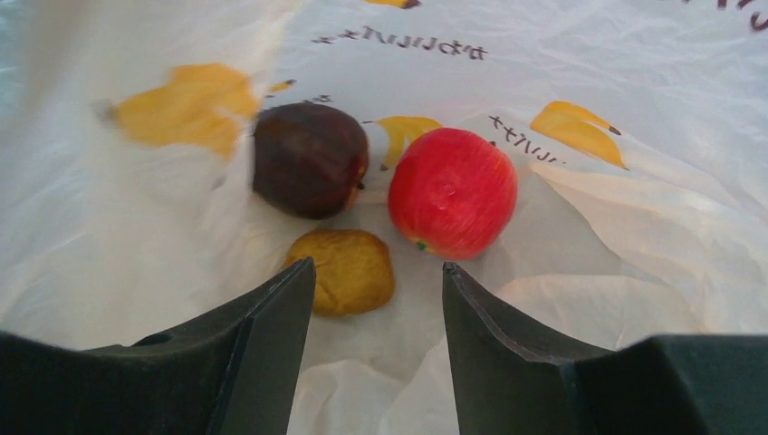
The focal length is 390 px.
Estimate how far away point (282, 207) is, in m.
0.238
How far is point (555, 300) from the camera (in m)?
0.274
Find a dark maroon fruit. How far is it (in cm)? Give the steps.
Location: (308, 173)
Opposite edges: (309, 217), (311, 102)
Apparent span = sqrt((311 - 309)**2 + (217 - 102)**2) = 115 px
Physical span ~ 7.0 cm
Distance from the camera = focal length * physical span / apparent span = 390 * 7.0 / 115 = 23.7 cm
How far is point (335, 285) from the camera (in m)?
0.234
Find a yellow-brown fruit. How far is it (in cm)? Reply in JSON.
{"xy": [349, 270], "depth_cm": 23.7}
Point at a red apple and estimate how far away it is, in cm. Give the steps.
Location: (453, 192)
Opposite edges: (400, 159), (503, 227)
Apparent span = sqrt((503 - 400)**2 + (227 - 159)**2) = 123 px
Physical span ~ 7.4 cm
Distance from the camera = focal length * physical span / apparent span = 390 * 7.4 / 123 = 23.5 cm
